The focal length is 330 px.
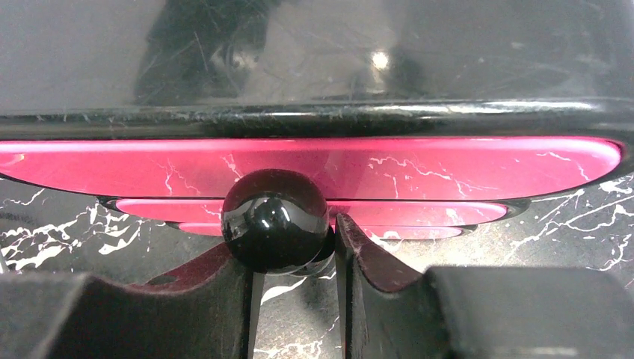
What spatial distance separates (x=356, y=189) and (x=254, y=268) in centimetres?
4.8

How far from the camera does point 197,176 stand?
115 millimetres

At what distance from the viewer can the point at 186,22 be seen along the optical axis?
0.314 feet

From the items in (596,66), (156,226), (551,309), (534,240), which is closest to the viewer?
(551,309)

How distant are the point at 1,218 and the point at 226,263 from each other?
30.4 centimetres

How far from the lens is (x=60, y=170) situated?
0.369 ft

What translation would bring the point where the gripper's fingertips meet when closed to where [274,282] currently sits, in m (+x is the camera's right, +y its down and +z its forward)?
(-0.023, 0.055, 0.087)

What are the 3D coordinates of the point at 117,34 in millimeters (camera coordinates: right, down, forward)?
(-60, -45, 97)

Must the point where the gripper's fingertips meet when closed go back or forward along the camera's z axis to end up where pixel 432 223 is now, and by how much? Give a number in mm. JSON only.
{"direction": "forward", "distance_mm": 22}

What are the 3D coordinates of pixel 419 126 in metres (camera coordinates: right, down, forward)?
(0.026, -0.014, 0.083)

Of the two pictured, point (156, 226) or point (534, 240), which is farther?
point (156, 226)

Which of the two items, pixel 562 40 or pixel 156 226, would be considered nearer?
pixel 562 40

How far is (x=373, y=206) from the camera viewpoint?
144 millimetres

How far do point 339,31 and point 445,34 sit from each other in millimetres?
28

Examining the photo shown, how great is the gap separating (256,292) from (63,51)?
9.9 centimetres

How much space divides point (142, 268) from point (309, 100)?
0.748 feet

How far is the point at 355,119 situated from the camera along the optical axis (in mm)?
83

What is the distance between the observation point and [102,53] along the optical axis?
0.312 ft

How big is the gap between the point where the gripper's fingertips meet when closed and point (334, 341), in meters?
0.117

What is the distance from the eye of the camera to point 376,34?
0.088 meters

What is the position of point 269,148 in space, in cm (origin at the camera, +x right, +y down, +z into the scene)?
(-1.4, -1.0, 9.3)

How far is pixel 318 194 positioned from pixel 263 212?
0.063 feet

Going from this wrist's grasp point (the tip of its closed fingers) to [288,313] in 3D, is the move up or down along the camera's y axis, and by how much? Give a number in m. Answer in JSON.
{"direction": "down", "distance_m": 0.075}

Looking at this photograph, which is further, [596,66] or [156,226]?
[156,226]

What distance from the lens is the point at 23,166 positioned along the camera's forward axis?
109 mm

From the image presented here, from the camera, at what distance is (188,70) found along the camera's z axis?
0.090 m

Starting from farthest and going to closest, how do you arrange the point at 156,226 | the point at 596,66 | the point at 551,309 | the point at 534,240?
the point at 156,226 > the point at 534,240 > the point at 596,66 > the point at 551,309
